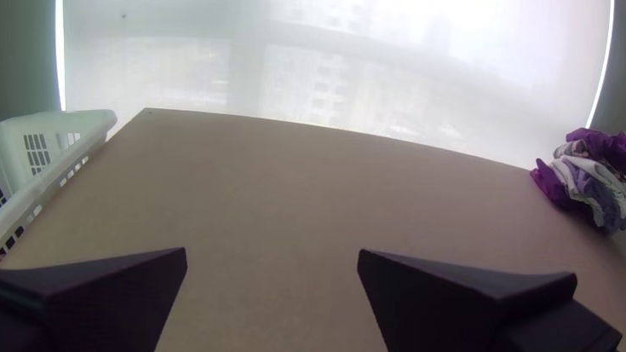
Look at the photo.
**What depth would a depth sensor at the camera report for pixel 233,168?
a: 0.618 metres
b: 0.156 metres
c: 0.247 metres
d: 0.391 metres**
d: 0.391 metres

**What depth would a depth sensor at the camera report for pixel 144,195?
a: 0.142 metres
b: 0.301 metres
c: 0.067 metres**
b: 0.301 metres

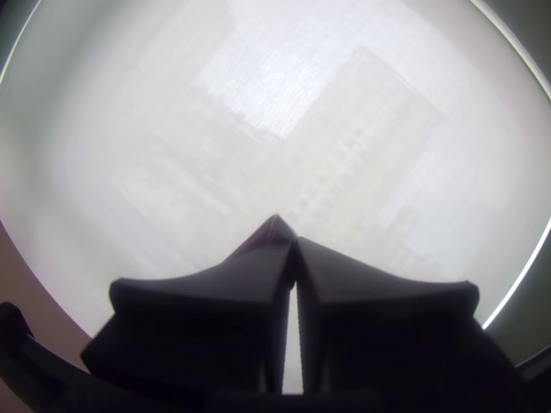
**What depth would a depth sensor at the camera report for pixel 235,180?
a: 1.020 metres
b: 0.501 metres**
b: 0.501 metres

**What depth would a depth sensor at the camera report for pixel 187,76?
a: 0.971 metres
b: 0.219 metres
c: 0.461 metres**
c: 0.461 metres

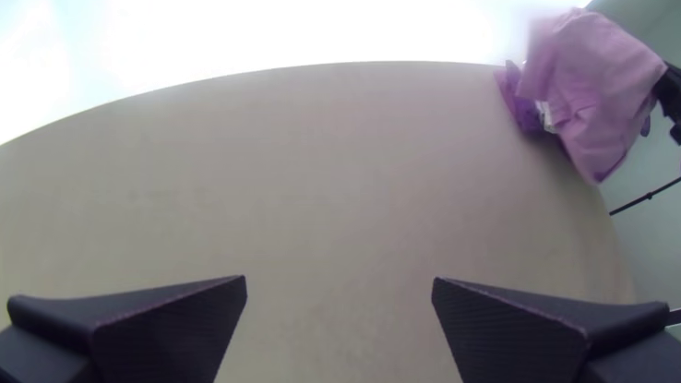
**What depth would a depth sensor at the camera report for pixel 418,366?
a: 0.185 metres
b: 0.311 metres**
b: 0.311 metres

**What depth would a depth sensor at the camera report for pixel 372,103?
a: 0.829 metres
b: 0.443 metres**
b: 0.443 metres

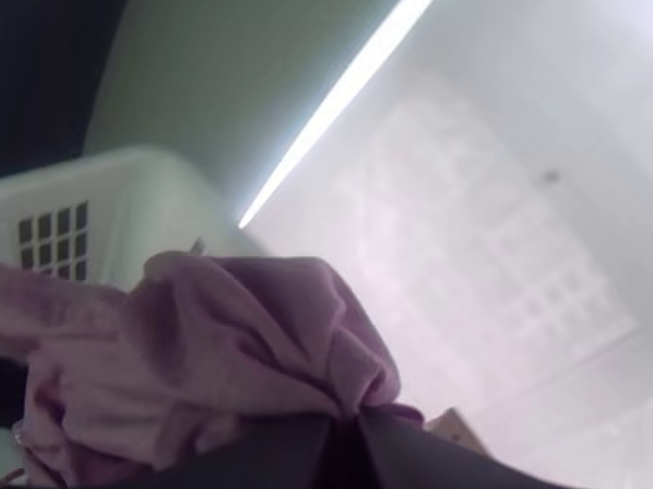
**What depth would a depth sensor at the camera report for pixel 224,43?
a: 0.768 metres
b: 0.454 metres**
a: 0.768 metres

**What depth would a depth sensor at the camera report for pixel 468,28?
a: 0.523 metres
b: 0.872 metres**
a: 0.523 metres

